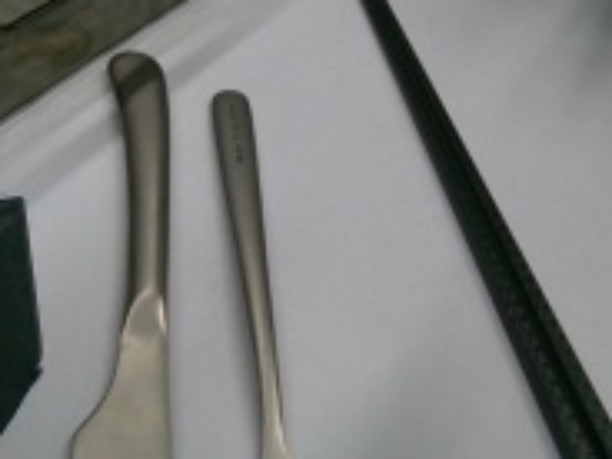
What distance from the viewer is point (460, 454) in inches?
6.88

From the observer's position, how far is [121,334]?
0.180m

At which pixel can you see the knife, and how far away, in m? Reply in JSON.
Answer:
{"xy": [138, 327], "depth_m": 0.182}

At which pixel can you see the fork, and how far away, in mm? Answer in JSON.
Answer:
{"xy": [254, 277], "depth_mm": 195}

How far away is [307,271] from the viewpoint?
0.671 feet

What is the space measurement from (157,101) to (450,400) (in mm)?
131

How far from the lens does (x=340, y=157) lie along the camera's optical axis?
238mm

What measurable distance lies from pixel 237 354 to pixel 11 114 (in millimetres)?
112

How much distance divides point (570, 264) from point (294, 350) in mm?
93

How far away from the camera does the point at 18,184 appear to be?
211 millimetres

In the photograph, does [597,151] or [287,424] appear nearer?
[287,424]

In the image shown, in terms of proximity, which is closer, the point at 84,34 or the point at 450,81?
the point at 84,34

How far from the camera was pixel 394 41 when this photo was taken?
0.283 metres

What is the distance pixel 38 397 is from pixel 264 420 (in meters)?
0.052

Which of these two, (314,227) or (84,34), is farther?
(84,34)

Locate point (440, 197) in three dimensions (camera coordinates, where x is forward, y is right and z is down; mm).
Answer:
(232, 43, -10)

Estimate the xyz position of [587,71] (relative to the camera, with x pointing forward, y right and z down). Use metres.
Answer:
(0.294, 0.117, -0.066)

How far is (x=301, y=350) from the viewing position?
18.7 cm

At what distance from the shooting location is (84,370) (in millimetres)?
176
